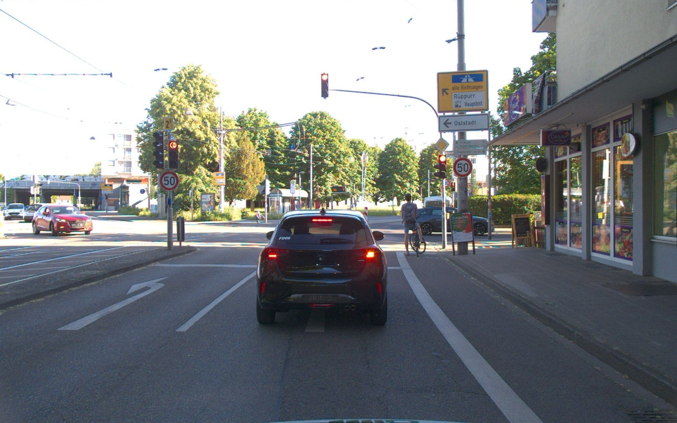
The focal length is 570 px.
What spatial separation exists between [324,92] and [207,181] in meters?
41.1

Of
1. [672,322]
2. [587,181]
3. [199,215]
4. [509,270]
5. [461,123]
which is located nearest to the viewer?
[672,322]

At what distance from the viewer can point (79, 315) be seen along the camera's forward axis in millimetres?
7764

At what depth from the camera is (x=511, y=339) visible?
21.8 feet

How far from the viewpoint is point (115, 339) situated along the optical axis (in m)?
6.45

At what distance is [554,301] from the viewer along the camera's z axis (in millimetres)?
8298

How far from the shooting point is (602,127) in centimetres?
1306

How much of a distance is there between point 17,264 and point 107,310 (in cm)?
822

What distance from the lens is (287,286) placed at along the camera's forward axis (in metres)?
6.96

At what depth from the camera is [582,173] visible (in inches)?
552

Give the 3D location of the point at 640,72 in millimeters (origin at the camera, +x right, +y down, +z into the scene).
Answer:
(4418, -1923, 8500)

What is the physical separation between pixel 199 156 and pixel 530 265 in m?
49.7

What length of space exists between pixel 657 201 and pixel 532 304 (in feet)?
13.3

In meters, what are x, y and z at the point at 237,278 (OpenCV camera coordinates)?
(-2.21, 1.39, 11.81)

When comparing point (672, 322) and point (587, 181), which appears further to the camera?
point (587, 181)

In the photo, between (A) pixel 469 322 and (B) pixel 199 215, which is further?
(B) pixel 199 215

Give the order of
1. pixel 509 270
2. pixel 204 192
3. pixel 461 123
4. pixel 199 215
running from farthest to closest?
pixel 204 192 → pixel 199 215 → pixel 461 123 → pixel 509 270

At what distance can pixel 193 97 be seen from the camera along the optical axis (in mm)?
57898

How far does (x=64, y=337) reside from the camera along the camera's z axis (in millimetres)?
6451

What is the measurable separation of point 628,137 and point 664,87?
149 cm

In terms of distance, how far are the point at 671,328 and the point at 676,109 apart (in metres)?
4.83

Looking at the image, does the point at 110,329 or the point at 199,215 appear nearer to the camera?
the point at 110,329

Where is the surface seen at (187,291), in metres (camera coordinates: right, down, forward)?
(-2.76, 1.40, 10.00)
